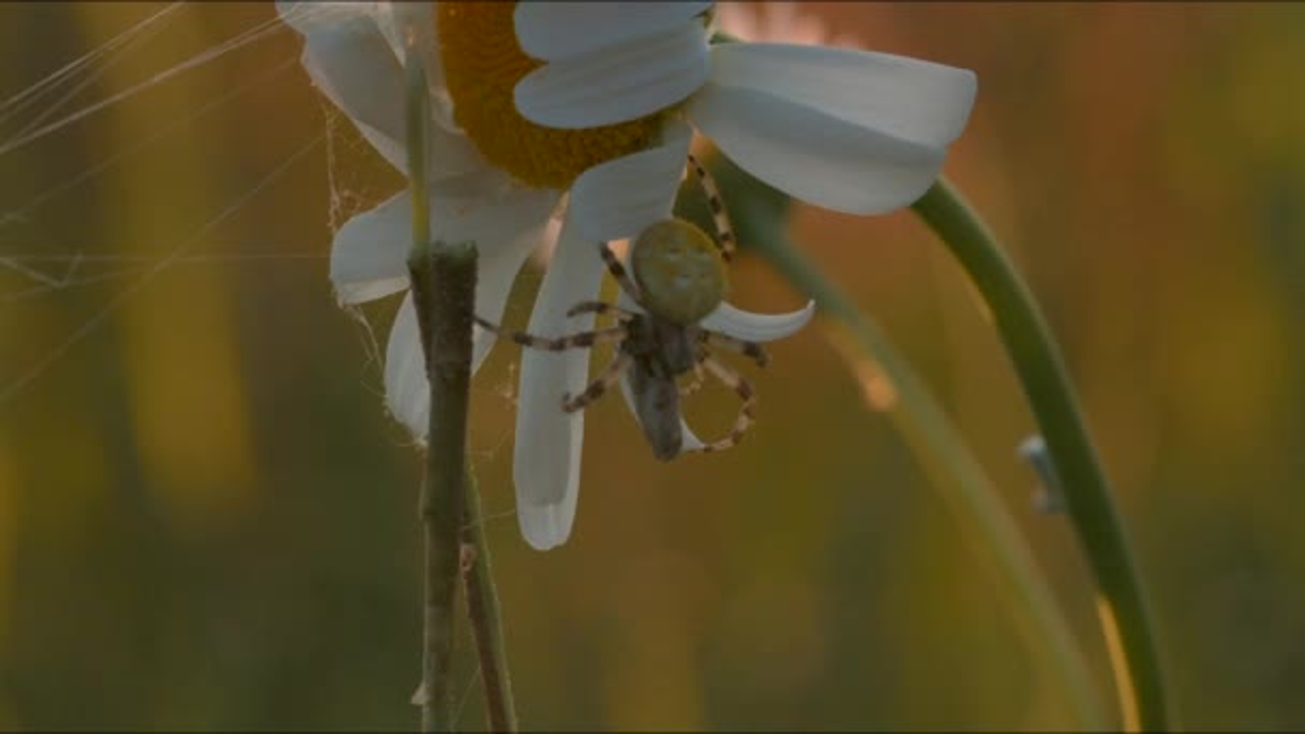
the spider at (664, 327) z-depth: 0.139 m
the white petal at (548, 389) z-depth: 0.141 m
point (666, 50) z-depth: 0.124 m
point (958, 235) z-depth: 0.150 m
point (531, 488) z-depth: 0.139 m
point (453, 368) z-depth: 0.113 m
